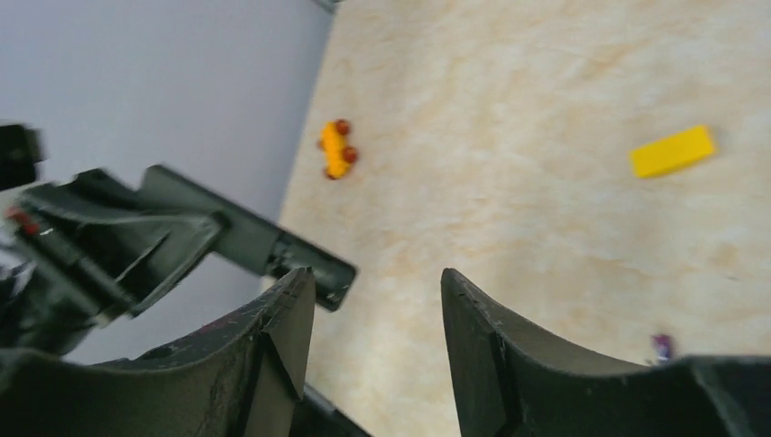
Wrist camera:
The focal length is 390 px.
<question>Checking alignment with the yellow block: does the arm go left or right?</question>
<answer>right</answer>
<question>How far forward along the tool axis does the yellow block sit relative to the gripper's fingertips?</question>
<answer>0.159 m</answer>
